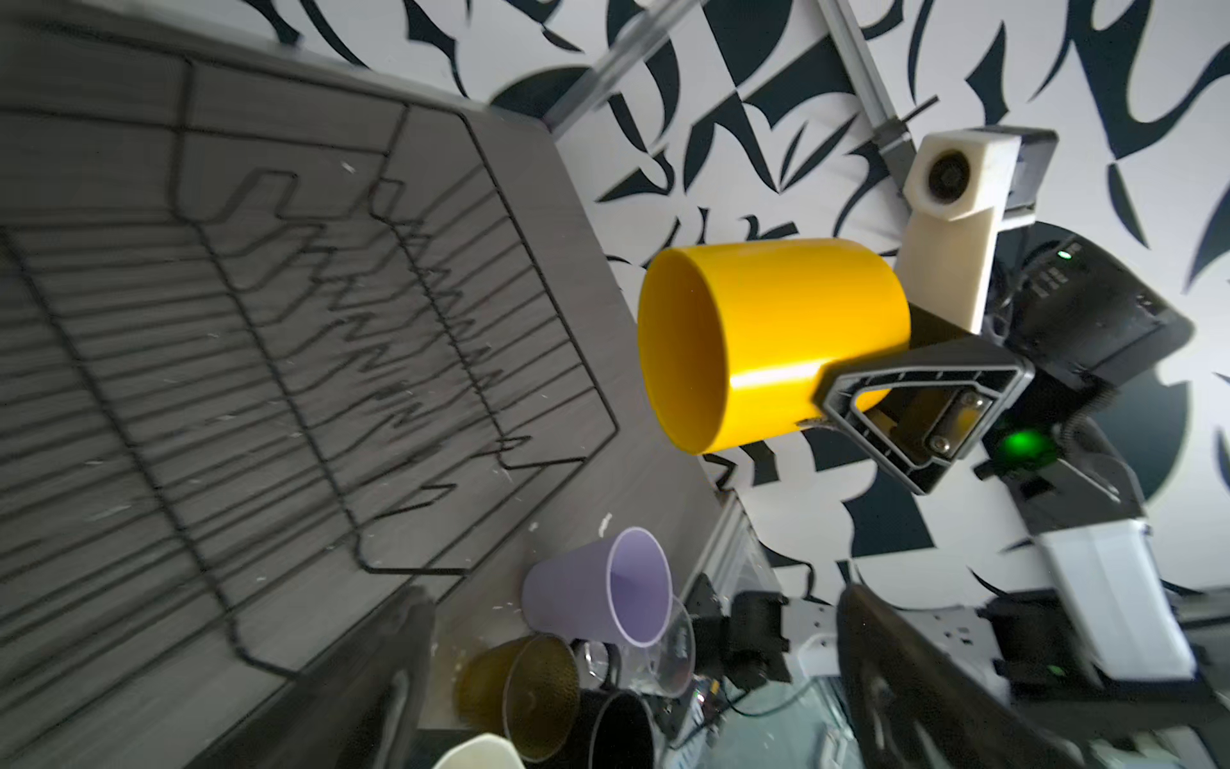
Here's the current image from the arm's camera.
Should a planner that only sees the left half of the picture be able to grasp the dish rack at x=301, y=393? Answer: Yes
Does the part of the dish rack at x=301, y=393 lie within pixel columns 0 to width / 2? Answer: Yes
